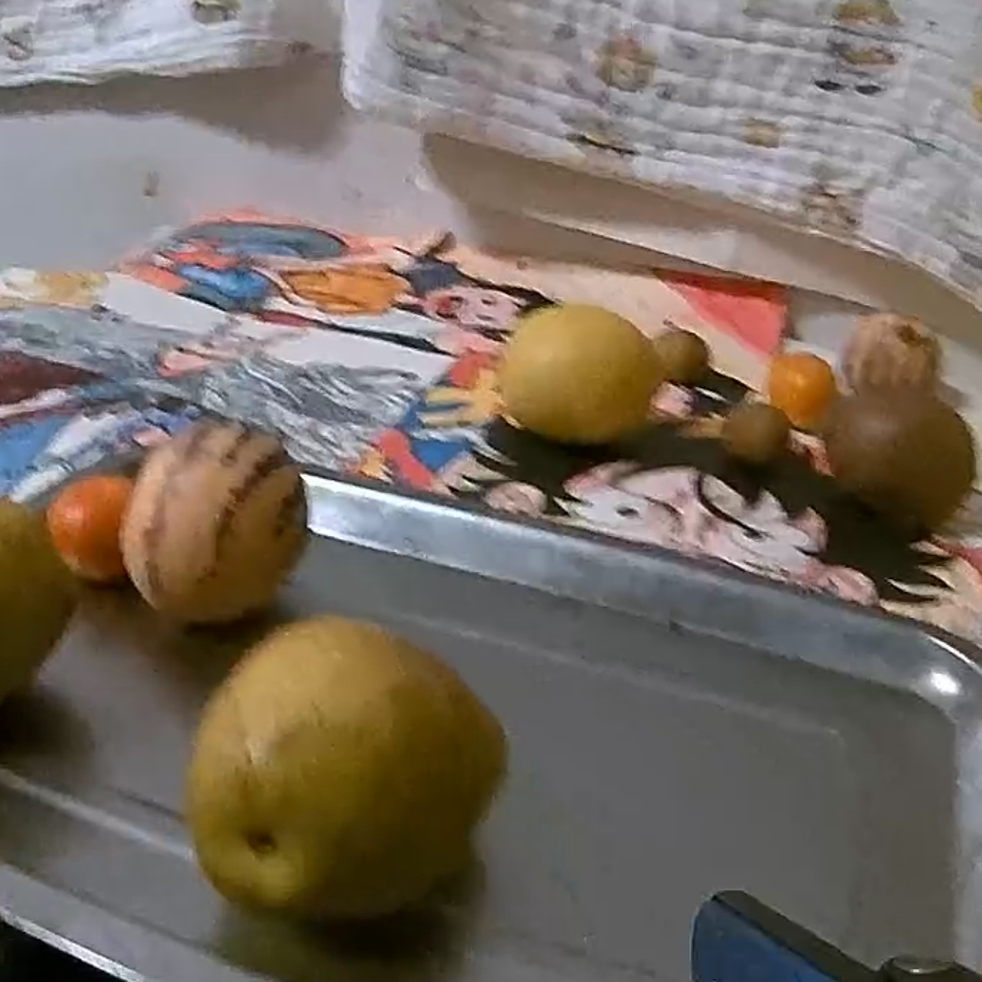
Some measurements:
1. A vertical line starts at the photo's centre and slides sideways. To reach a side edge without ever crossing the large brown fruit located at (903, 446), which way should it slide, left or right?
left
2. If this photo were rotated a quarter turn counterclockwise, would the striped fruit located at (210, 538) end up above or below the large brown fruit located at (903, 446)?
below
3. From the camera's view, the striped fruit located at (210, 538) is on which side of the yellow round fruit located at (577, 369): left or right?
left
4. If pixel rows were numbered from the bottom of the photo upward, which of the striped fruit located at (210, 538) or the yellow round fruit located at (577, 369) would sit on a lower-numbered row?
the striped fruit
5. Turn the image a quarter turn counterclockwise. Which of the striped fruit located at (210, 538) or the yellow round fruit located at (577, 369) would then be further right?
the striped fruit
